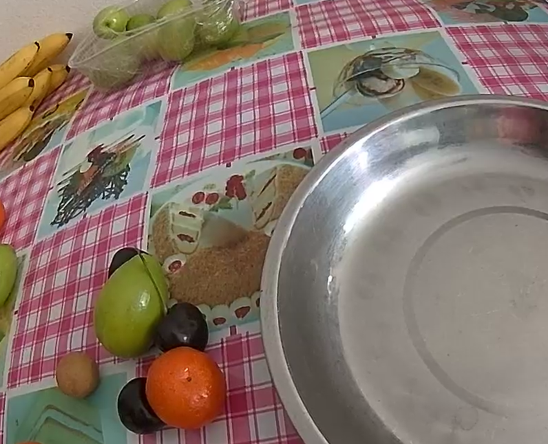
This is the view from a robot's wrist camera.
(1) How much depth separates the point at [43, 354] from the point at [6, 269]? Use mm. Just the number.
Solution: 41
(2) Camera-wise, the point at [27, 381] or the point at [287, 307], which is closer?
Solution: point at [287, 307]
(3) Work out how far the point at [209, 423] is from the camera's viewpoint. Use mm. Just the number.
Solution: 172
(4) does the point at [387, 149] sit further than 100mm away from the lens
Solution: Yep
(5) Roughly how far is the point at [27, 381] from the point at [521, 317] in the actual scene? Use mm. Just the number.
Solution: 300
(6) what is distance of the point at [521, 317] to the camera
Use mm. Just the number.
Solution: 167
